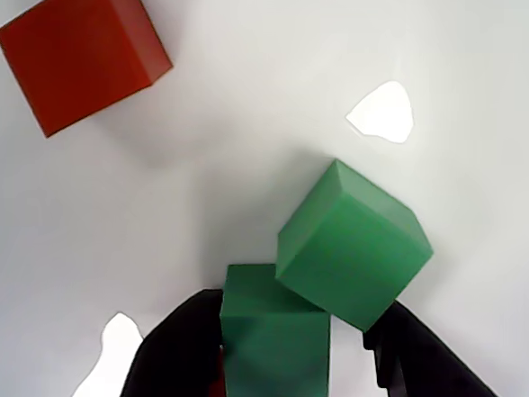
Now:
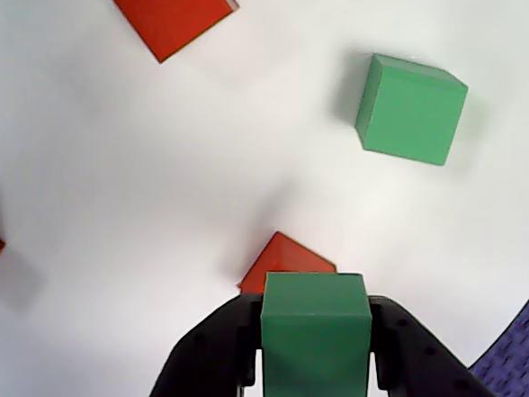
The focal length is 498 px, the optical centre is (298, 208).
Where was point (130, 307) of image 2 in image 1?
[24, 373]
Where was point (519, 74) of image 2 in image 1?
out of view
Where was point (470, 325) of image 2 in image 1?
out of view
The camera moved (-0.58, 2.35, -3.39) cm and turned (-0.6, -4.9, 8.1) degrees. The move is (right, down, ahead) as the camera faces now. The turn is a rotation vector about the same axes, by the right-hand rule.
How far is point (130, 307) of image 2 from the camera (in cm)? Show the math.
Match in image 1: (24, 373)
Lens distortion: too large to triangulate
Depth by eye ≈ 15.4 cm
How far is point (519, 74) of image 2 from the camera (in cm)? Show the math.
Match in image 1: out of view, so can't triangulate
Depth by eye ≈ 13.1 cm
